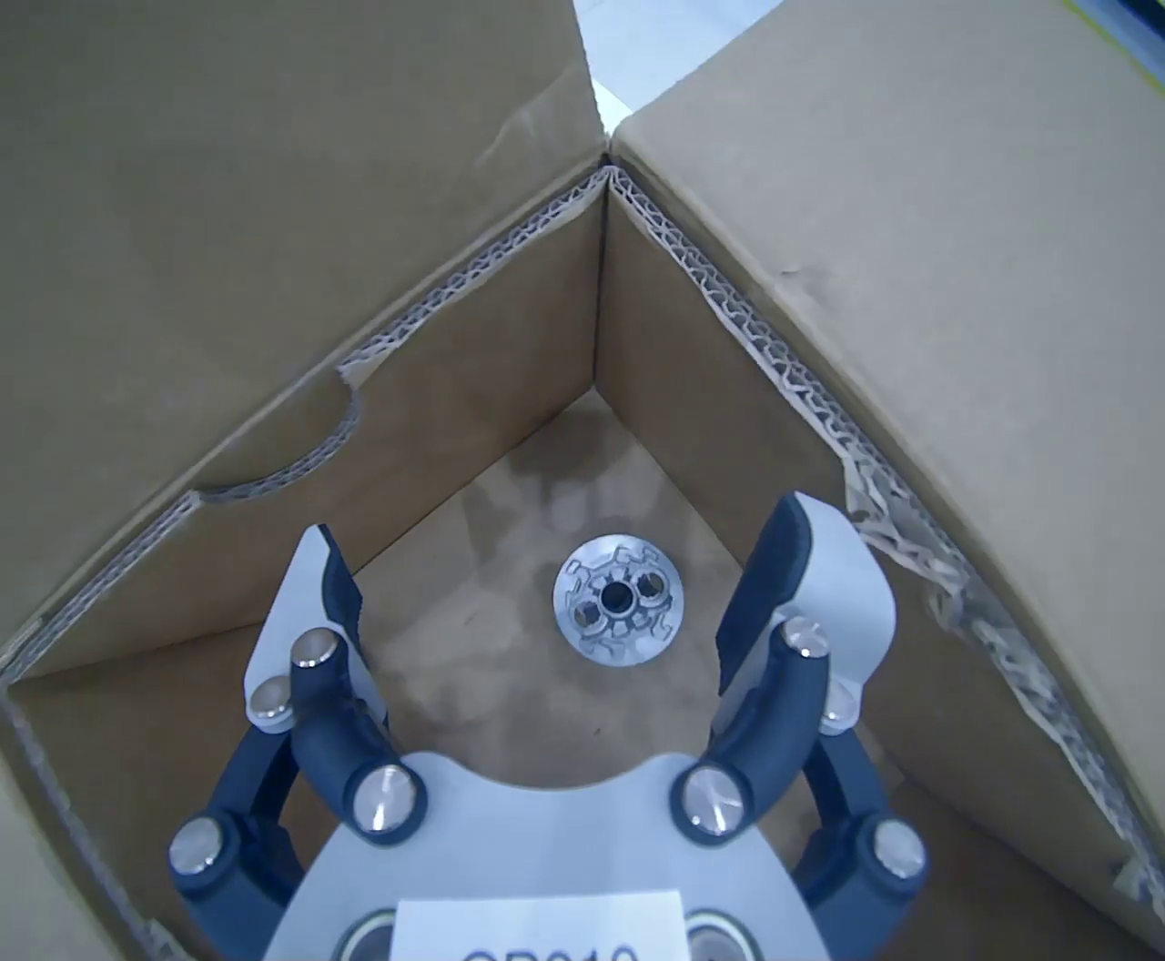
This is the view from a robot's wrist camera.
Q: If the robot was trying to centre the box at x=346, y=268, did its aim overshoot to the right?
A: Yes.
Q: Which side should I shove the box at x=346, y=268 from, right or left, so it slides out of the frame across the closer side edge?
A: Right.
